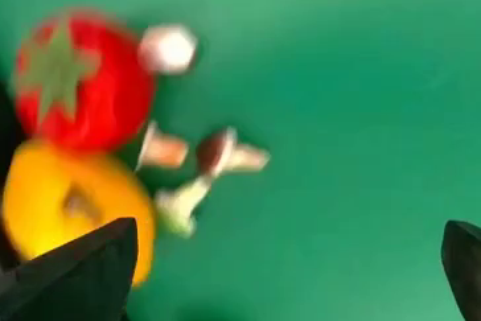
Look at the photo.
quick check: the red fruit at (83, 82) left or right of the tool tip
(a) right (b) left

b

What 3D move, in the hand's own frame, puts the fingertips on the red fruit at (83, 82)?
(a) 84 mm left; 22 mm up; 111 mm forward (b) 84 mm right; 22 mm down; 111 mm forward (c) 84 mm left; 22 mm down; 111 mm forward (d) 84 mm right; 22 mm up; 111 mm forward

a

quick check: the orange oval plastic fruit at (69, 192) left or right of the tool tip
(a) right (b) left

b

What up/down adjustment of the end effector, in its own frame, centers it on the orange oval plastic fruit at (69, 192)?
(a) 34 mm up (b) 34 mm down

b

